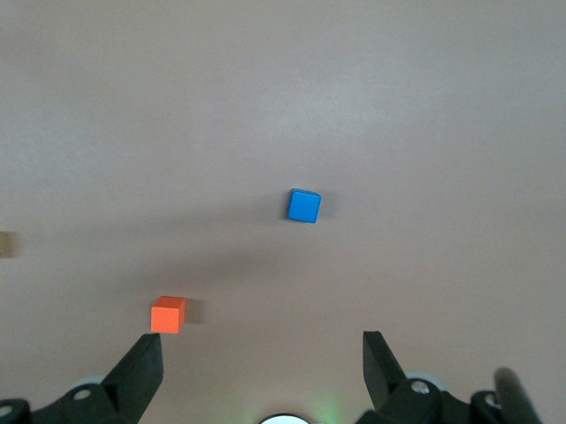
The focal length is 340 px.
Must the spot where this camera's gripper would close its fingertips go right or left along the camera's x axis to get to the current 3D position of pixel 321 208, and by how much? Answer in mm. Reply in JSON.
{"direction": "right", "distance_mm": 79}

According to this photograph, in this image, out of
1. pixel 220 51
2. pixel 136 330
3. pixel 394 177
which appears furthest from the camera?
pixel 136 330

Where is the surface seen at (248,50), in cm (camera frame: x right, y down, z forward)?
(-6.5, -28.3, 59.2)

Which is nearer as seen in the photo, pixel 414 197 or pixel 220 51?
pixel 220 51

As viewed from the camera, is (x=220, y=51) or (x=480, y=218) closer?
(x=220, y=51)

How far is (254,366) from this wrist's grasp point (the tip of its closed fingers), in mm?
595

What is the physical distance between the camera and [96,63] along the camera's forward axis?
0.590 m

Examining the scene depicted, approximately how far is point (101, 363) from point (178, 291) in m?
0.229

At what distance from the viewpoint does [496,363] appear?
710mm

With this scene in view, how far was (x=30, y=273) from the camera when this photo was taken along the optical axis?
65.5 cm

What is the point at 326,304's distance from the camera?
26.68 inches

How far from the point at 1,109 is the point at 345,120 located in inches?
24.03

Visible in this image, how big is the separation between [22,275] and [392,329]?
0.734m

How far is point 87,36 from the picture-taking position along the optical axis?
1.910 feet

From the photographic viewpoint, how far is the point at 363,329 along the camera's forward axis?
27.14 inches

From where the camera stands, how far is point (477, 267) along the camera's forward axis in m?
0.670

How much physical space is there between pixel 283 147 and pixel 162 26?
292 mm

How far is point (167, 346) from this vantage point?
68.7cm

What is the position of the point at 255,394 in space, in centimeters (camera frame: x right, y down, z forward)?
(-6.3, 37.9, 71.1)

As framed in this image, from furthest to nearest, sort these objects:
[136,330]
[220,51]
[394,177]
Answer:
[136,330] → [394,177] → [220,51]

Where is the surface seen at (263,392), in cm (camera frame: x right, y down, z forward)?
(-4.6, 37.5, 71.0)

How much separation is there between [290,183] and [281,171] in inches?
1.05

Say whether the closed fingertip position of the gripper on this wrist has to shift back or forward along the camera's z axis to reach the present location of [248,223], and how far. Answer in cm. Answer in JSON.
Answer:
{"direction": "forward", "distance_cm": 48.2}

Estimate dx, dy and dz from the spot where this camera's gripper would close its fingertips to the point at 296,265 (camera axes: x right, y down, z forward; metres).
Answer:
(0.033, 0.041, 0.498)

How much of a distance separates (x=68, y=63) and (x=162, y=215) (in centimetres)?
30.7

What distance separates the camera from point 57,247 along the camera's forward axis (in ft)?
2.121
